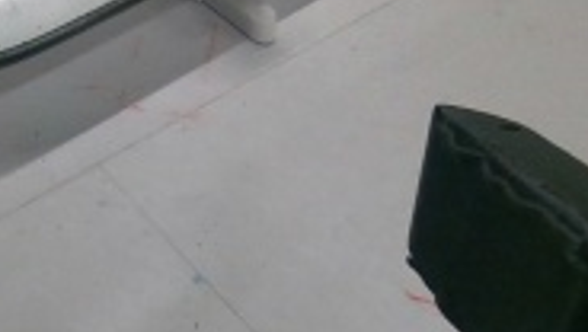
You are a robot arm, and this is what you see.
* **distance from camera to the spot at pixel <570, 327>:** 9 cm.
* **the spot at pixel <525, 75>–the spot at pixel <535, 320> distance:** 17 cm.
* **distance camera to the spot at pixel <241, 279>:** 17 cm.
